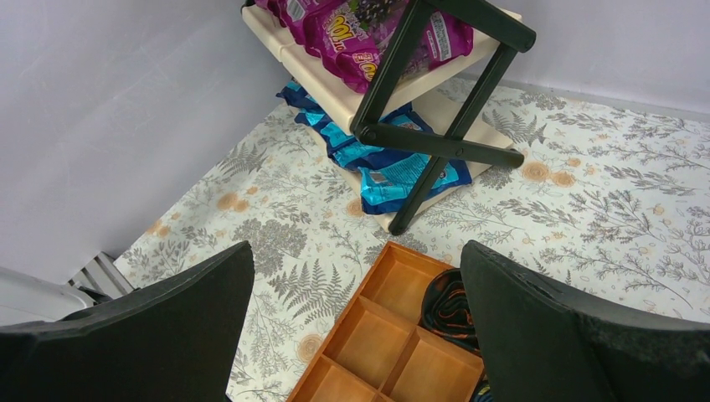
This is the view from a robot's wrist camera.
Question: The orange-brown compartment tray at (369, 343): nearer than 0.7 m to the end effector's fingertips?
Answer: yes

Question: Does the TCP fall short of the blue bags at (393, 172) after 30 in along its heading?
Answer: no

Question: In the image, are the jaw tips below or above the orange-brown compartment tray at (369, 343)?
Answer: above

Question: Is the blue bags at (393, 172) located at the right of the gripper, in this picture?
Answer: yes

